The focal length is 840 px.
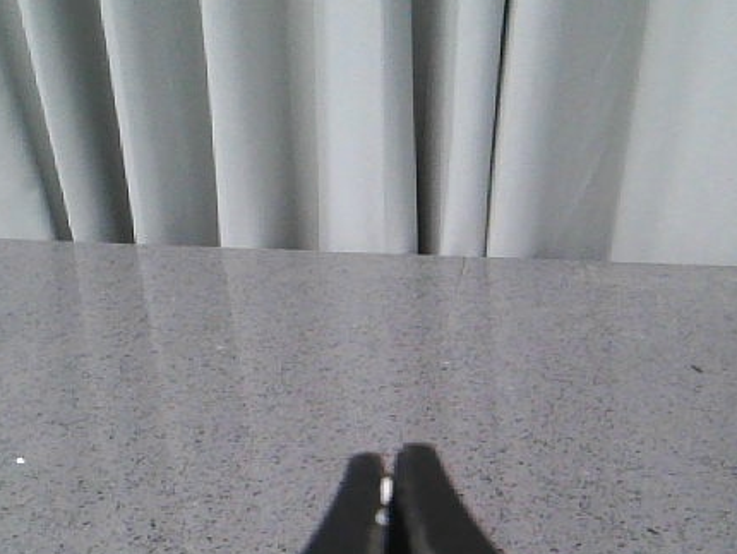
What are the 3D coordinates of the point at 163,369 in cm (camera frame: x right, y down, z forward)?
(-13.6, 6.2, 56.6)

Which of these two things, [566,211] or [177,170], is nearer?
[566,211]

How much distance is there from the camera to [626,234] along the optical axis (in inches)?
28.19

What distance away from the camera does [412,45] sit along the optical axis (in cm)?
68.7

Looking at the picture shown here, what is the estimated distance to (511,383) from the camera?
52.5 centimetres

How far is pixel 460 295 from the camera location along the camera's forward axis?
0.655 meters

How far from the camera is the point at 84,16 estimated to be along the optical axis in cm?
75.7

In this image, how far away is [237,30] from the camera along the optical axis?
27.69 inches

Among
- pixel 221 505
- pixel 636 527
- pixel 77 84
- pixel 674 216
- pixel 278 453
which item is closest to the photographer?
pixel 636 527

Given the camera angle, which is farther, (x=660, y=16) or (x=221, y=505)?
(x=660, y=16)

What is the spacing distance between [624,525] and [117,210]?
23.90 inches

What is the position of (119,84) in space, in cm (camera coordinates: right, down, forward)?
(-21.6, -16.7, 74.4)

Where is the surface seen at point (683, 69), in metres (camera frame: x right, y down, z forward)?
(0.242, -0.160, 0.643)

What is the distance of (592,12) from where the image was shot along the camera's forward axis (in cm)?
63.5

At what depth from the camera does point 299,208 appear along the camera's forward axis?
0.795m

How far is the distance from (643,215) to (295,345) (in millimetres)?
322

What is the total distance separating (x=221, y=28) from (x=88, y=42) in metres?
0.146

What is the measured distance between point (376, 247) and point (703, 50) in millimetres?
312

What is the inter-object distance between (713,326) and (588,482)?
0.713ft

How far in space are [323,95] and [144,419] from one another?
0.326 metres

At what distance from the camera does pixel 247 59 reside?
72.1 centimetres

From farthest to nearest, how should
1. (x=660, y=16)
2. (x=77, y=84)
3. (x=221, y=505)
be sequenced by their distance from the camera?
1. (x=77, y=84)
2. (x=660, y=16)
3. (x=221, y=505)

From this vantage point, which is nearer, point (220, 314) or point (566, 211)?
point (220, 314)
